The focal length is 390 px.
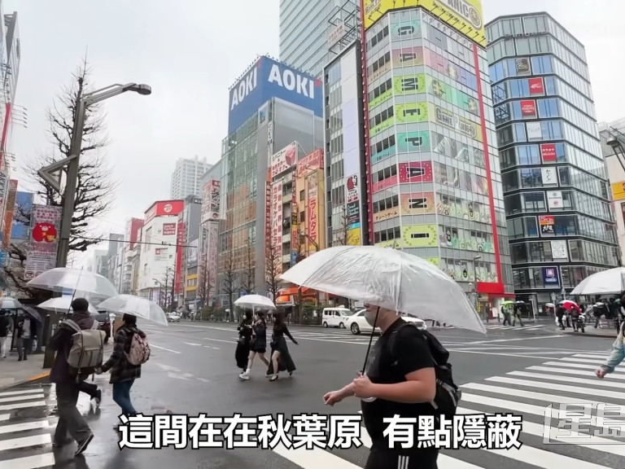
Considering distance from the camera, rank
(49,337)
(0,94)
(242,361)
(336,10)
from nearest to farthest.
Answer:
(242,361) < (49,337) < (0,94) < (336,10)

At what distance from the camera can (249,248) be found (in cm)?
5872

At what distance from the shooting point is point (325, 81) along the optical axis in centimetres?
5475

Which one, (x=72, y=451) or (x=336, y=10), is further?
(x=336, y=10)

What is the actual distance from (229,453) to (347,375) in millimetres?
5167

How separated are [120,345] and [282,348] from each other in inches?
184

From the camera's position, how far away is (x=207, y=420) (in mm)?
4301

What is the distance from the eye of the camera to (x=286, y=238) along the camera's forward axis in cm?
5536

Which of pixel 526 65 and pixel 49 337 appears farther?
pixel 526 65

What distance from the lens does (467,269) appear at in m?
41.8

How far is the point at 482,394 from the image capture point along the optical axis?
7.42m

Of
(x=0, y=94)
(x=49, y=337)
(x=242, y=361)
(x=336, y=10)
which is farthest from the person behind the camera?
(x=336, y=10)

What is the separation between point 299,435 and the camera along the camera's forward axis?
338cm

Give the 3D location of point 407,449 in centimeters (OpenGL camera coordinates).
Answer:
(51, -116, -211)

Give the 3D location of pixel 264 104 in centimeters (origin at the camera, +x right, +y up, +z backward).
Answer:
(-813, 2188, -6591)

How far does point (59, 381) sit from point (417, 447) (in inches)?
173

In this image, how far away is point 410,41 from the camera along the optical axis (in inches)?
1789

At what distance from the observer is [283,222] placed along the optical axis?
56683mm

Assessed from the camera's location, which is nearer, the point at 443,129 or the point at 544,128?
the point at 443,129

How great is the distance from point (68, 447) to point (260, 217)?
5753cm

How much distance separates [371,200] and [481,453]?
137 ft

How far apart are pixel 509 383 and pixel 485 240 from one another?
39.4 m

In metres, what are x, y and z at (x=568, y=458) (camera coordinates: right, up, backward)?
(2.90, -2.53, -4.40)
